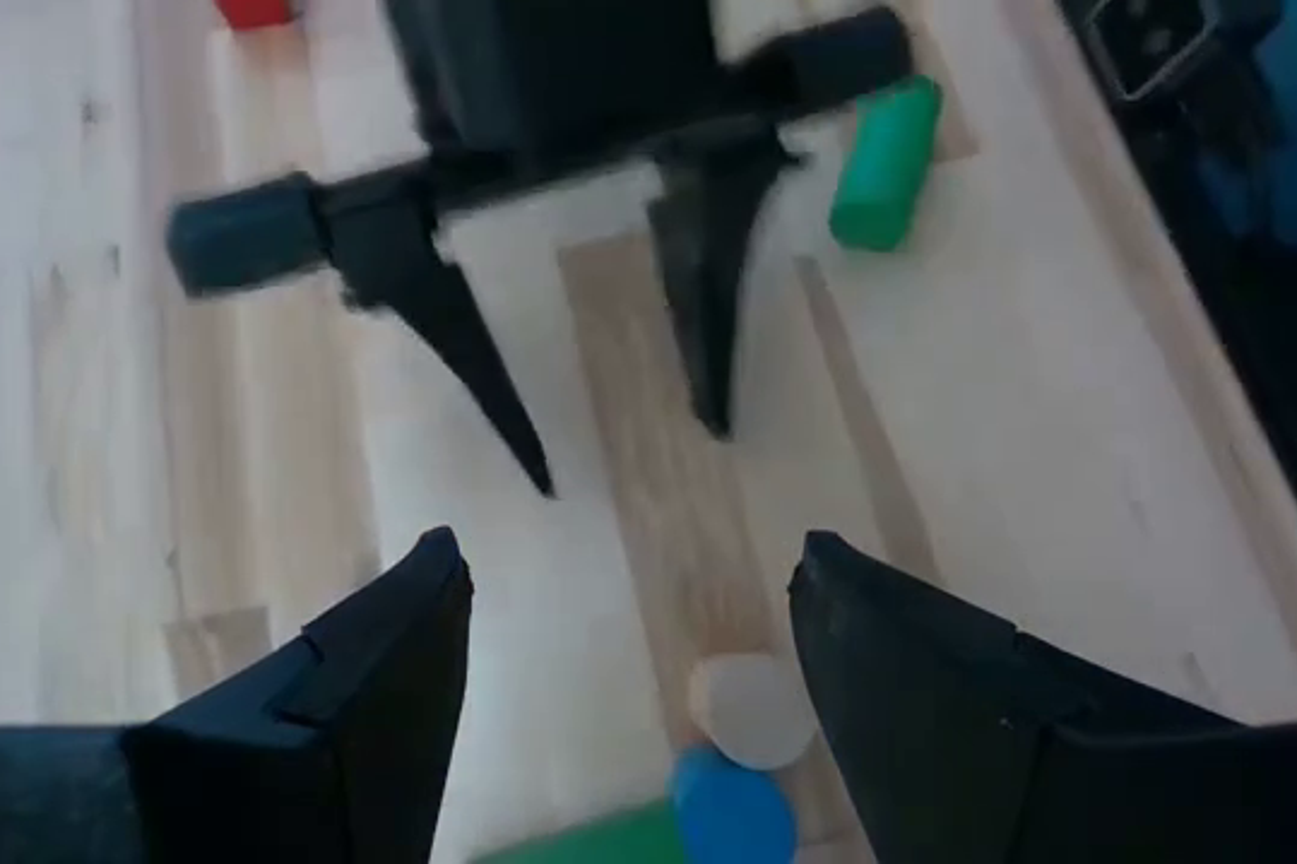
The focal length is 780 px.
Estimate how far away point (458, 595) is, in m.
0.094
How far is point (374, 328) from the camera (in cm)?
30.8
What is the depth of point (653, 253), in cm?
30.9
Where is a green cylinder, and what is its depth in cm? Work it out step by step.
Location: (877, 186)
Opposite edges: (852, 152), (926, 173)
Span in pixels = √((926 − 852)² + (173 − 152)²) = 77 px
Actual span ≈ 2.8 cm
Depth = focal length × actual span / span in pixels = 780 × 2.8 / 77 = 28.4 cm
